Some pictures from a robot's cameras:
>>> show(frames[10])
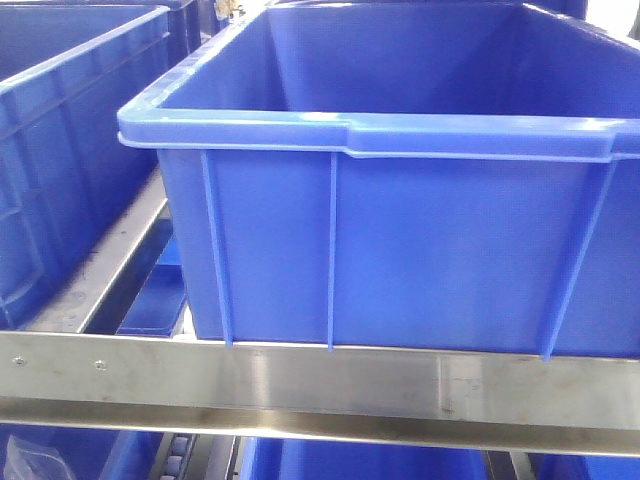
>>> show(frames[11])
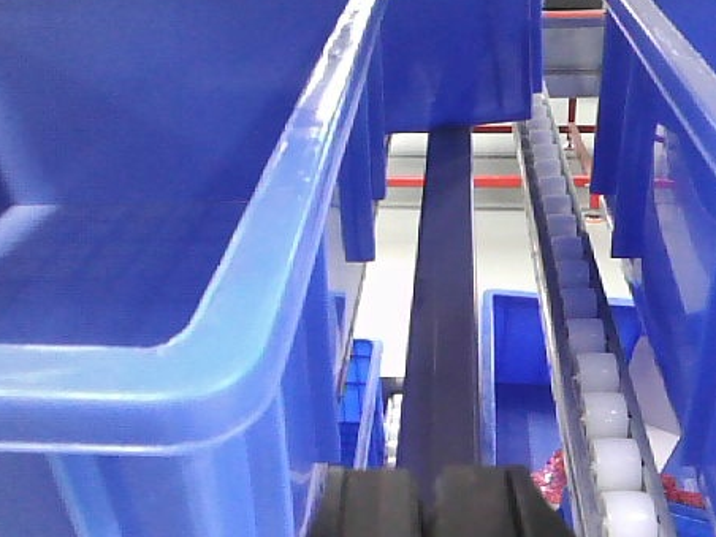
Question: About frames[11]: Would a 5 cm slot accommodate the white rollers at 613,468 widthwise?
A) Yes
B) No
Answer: A) Yes

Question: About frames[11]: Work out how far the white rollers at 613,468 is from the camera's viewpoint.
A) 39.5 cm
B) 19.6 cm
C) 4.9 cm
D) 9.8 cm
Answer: A) 39.5 cm

